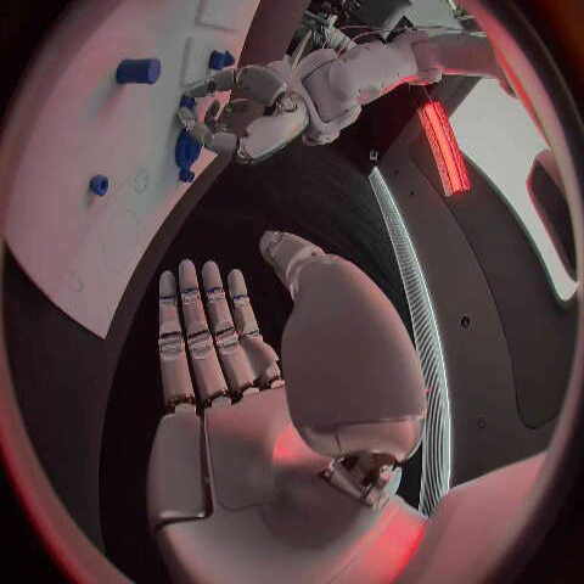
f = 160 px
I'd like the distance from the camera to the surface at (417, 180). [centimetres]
About 164.0 cm.
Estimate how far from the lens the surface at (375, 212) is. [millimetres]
About 2139 mm.
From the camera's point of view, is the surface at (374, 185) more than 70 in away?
Yes.
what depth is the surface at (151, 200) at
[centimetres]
About 16.3 cm.
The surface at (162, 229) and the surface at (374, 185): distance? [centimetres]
About 335.3 cm.
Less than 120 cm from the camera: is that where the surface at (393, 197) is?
No.
